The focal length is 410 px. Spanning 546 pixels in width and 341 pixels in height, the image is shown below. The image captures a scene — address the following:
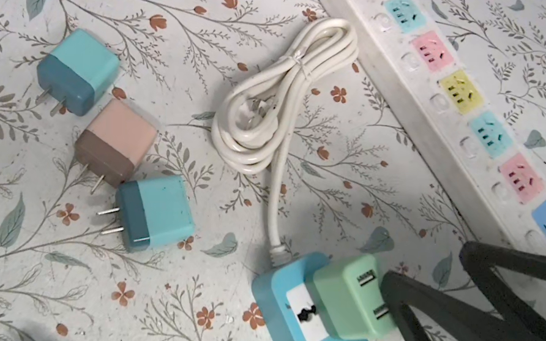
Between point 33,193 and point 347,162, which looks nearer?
point 33,193

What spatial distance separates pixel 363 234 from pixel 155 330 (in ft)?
0.59

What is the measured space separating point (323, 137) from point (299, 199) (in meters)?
0.06

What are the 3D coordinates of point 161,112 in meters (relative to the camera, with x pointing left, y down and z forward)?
(0.088, -0.043, 0.313)

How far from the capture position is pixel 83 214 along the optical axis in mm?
263

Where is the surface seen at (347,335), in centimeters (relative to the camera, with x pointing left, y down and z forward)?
(-4.1, 9.2, 26.3)

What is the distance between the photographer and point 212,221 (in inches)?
11.90

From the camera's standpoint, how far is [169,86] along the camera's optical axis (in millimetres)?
323

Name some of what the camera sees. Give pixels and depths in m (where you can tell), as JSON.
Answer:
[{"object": "white power strip", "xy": [455, 100], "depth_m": 0.405}, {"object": "coiled cable", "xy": [296, 62]}]

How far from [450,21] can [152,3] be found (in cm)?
32.4

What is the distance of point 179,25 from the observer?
0.35 metres

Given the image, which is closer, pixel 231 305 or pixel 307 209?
pixel 231 305

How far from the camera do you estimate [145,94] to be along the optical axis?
1.023 ft

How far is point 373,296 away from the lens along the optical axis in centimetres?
25.1

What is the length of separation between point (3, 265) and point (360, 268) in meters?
0.22

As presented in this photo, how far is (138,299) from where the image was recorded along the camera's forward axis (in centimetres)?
26.2

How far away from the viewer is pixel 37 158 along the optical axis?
26.0 centimetres

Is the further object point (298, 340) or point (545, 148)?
point (545, 148)
